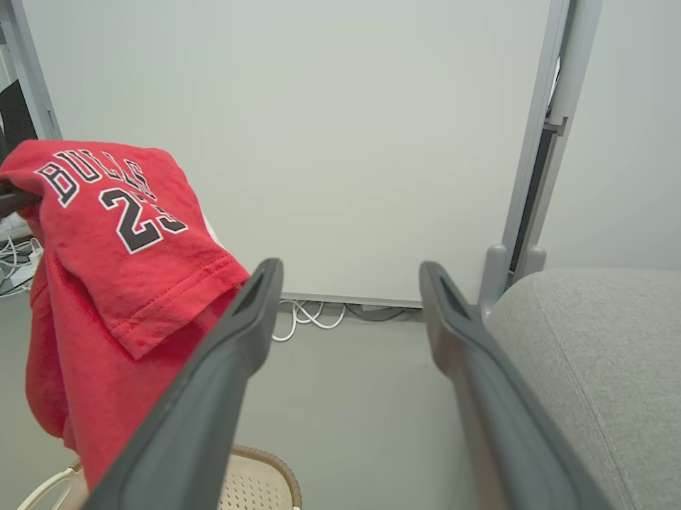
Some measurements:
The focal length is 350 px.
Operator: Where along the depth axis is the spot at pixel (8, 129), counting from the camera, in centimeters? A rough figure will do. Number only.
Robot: 140
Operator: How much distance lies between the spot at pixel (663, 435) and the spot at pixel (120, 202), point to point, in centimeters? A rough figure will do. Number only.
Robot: 36
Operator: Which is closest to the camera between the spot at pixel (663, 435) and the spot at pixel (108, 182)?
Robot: spot at pixel (108, 182)
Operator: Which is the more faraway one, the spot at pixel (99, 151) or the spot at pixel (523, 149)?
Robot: spot at pixel (523, 149)
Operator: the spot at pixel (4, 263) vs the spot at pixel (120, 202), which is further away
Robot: spot at pixel (4, 263)
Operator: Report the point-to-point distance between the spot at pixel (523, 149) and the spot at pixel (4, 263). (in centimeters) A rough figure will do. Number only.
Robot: 156
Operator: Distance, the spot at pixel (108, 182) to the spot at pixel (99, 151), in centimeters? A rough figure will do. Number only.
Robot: 3
